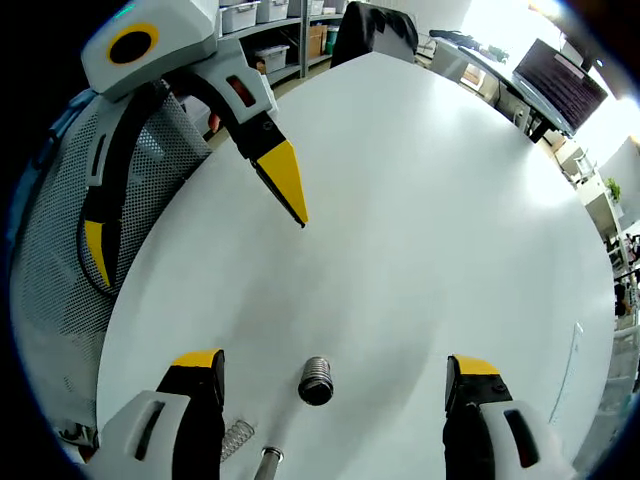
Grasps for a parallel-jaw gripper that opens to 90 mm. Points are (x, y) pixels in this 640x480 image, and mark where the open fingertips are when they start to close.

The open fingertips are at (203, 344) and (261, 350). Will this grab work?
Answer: No

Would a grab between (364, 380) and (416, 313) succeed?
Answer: No

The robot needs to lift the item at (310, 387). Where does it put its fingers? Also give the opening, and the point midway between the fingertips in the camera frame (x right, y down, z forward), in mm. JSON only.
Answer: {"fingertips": [[281, 375], [348, 375]], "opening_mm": 37, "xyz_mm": [-8, 67, 104]}

